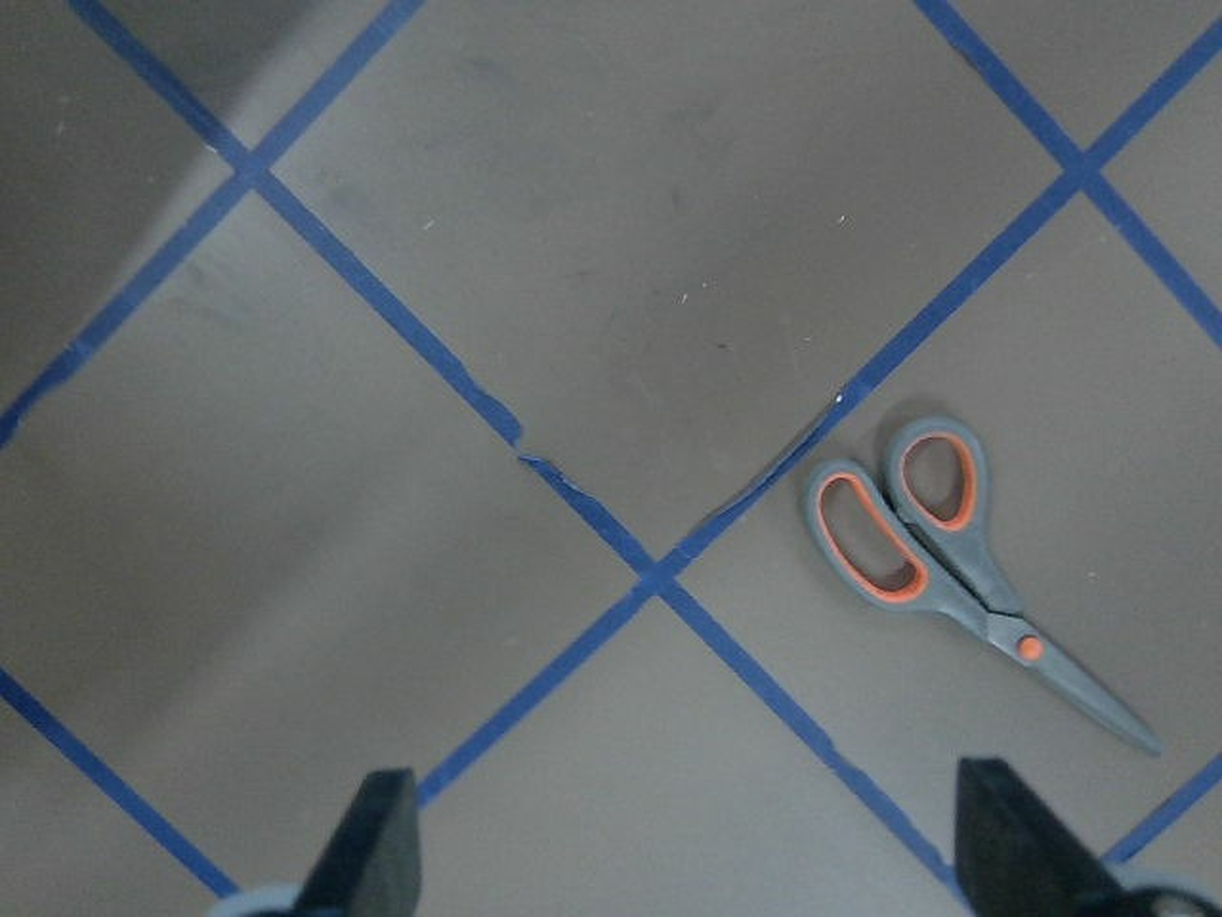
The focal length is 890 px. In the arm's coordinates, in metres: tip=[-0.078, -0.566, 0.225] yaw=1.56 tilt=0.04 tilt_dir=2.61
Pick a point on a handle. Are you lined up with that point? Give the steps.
Handle: at (957, 533)
Spot straight below the gripper: (637, 561)
Offset right in the image ~ 0.135 m
Offset up in the image ~ 0.009 m
Image right, in the arm's axes = (cos(yaw), sin(yaw)) = (cos(1.56), sin(1.56)) = (0.011, 1.000)
Image up, in the arm's axes = (-sin(yaw), cos(yaw)) = (-1.000, 0.011)
Move = offset right * image right + offset up * image up = 0.135 * (0.011, 1.000) + 0.009 * (-1.000, 0.011) = (-0.008, 0.135) m
New position = tip + move = (-0.078, -0.566) + (-0.008, 0.135) = (-0.086, -0.431) m
Distance to move = sqrt((-0.008)**2 + 0.135**2) = 0.135 m
Lined up (within 0.02 m)? 0.135 >= 0.02, so no
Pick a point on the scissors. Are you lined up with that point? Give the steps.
Scissors: at (957, 581)
Spot straight below the gripper: (637, 561)
Offset right in the image ~ 0.138 m
Offset up in the image ~ -0.013 m
Image right, in the arm's axes = (cos(yaw), sin(yaw)) = (cos(1.56), sin(1.56)) = (0.011, 1.000)
Image up, in the arm's axes = (-sin(yaw), cos(yaw)) = (-1.000, 0.011)
Move = offset right * image right + offset up * image up = 0.138 * (0.011, 1.000) + (-0.013) * (-1.000, 0.011) = (0.015, 0.138) m
New position = tip + move = (-0.078, -0.566) + (0.015, 0.138) = (-0.063, -0.428) m
Distance to move = sqrt(0.015**2 + 0.138**2) = 0.139 m
Lined up (within 0.02 m)? 0.139 >= 0.02, so no
